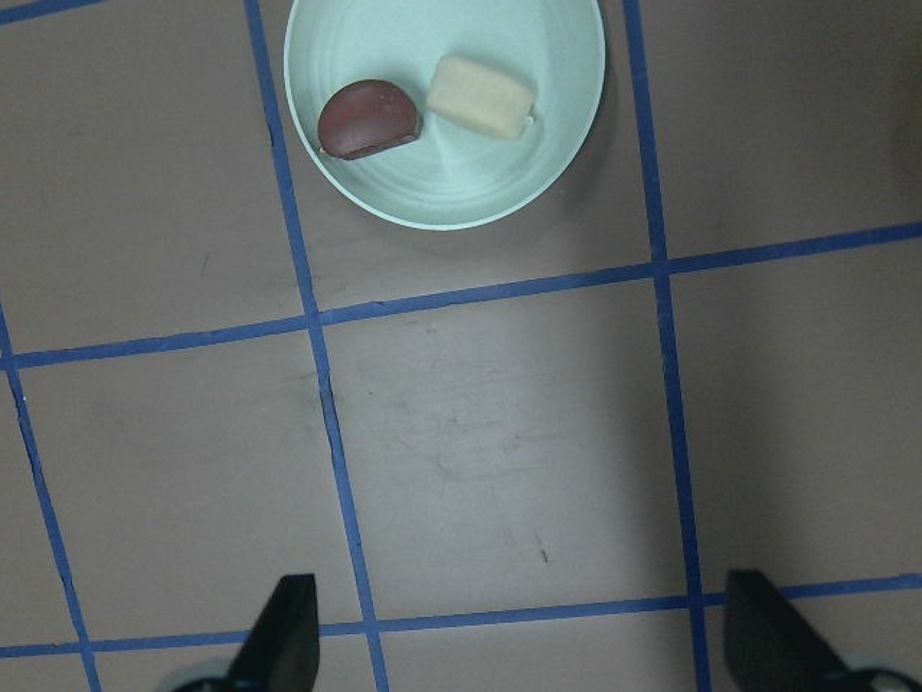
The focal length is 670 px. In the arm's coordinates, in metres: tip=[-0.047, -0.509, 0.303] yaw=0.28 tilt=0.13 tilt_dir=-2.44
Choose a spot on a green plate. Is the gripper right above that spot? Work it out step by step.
Green plate: at (453, 179)
Going straight down, the gripper lands at: (536, 361)
Gap right in the picture ≈ -0.055 m
Gap up in the picture ≈ 0.123 m
Picture right, in the arm's axes = (cos(yaw), sin(yaw)) = (cos(0.28), sin(0.28)) = (0.961, 0.276)
Picture up, in the arm's axes = (-sin(yaw), cos(yaw)) = (-0.276, 0.961)
Move = gap right × picture right + gap up × picture up = -0.055 × (0.961, 0.276) + 0.123 × (-0.276, 0.961) = (-0.087, 0.103) m
Goal = tip + move = (-0.047, -0.509) + (-0.087, 0.103) = (-0.134, -0.406) m
Distance to move = √((-0.087)² + 0.103²) = 0.135 m
Lined up (within 0.02 m)? 0.135 ≥ 0.02, so no
